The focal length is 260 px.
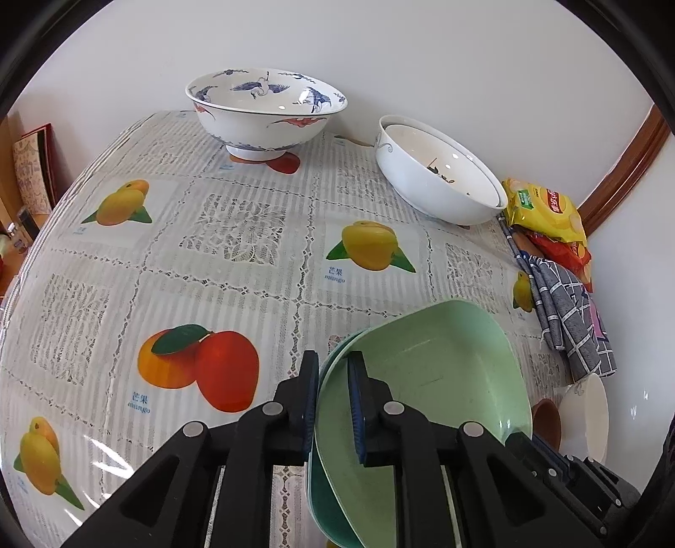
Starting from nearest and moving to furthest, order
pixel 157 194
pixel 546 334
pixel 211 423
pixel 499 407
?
pixel 211 423 → pixel 499 407 → pixel 157 194 → pixel 546 334

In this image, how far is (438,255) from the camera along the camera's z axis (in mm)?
254

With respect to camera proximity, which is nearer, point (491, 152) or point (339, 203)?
point (339, 203)

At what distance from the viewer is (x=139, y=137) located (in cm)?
22.7

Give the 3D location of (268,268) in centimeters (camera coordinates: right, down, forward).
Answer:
(-4.9, -1.9, 19.3)

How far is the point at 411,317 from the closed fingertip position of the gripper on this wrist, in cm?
5.7

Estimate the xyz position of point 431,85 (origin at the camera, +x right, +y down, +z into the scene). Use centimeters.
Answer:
(14.9, -31.6, 27.9)

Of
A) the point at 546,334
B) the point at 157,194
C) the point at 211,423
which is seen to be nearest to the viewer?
the point at 211,423

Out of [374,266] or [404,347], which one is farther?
[374,266]

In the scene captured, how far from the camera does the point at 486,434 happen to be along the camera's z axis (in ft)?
0.203

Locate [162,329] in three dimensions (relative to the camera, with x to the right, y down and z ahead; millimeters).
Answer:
(-114, 24, 146)

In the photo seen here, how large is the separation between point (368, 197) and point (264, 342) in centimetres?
19.9

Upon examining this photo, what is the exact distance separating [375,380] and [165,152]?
0.320m

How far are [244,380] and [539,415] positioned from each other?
10.84 inches

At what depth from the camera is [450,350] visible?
0.169 metres

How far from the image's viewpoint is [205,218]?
19.7 centimetres

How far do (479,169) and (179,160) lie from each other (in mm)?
406

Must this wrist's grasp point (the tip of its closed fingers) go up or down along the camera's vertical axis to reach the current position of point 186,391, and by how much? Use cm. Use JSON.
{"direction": "down", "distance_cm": 2.6}

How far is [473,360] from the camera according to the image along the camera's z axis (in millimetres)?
169

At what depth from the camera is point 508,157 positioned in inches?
14.38

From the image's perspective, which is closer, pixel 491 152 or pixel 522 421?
pixel 522 421

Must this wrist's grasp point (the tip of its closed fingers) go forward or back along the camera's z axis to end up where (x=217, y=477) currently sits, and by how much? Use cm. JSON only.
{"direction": "back", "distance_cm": 7.2}

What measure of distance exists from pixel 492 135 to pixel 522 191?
0.115 meters

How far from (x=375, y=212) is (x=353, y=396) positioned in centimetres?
21.8

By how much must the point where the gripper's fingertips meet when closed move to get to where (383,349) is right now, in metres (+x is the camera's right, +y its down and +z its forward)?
(0.030, -0.002, 0.016)

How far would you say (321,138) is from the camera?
1.070 feet

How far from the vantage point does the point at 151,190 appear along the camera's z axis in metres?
0.193
